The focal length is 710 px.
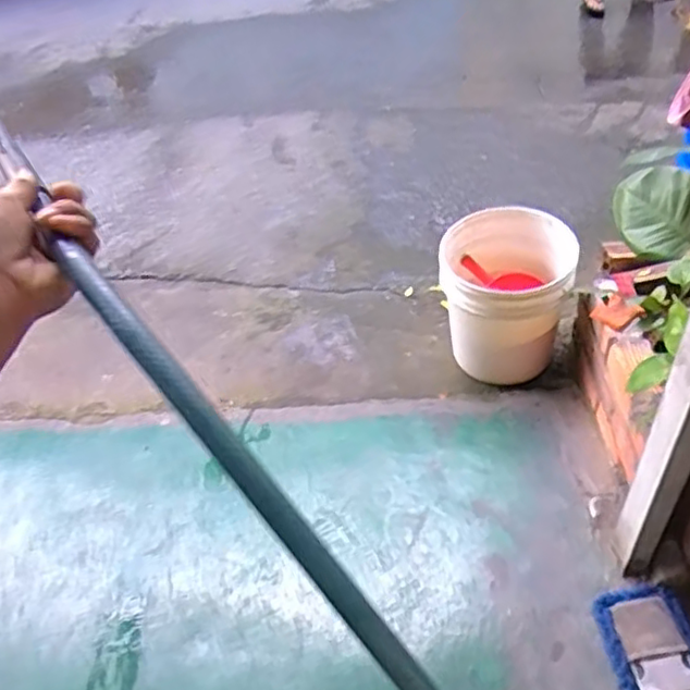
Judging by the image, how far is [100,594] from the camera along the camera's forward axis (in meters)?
1.449

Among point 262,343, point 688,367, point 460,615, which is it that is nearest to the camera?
point 688,367

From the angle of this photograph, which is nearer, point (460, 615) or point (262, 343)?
point (460, 615)

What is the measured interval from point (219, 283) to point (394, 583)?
1.156 m

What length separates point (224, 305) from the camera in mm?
2138

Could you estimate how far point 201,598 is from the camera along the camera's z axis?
1.413m

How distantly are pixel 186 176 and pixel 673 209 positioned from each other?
180.8cm

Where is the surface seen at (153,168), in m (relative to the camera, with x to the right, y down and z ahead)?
(-0.707, -0.655, 2.629)

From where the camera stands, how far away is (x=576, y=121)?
260.9 centimetres

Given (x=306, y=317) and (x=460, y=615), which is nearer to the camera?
(x=460, y=615)

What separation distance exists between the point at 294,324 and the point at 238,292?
21.4 centimetres

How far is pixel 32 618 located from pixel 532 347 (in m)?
1.252

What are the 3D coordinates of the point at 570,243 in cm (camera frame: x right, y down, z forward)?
(57.8, -26.1, 181.8)

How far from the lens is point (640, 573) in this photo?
130.5 centimetres

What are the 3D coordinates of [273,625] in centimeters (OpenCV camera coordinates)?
(-13.7, 53.8, 136.4)

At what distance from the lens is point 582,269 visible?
227.6 cm

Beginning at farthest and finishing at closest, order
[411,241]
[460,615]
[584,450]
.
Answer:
[411,241]
[584,450]
[460,615]

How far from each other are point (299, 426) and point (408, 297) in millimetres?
532

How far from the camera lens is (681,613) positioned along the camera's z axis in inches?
48.85

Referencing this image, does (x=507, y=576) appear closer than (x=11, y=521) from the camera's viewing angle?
Yes

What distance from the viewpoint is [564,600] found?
1.311m

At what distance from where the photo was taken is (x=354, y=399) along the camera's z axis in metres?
1.860

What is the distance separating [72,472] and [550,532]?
3.620ft
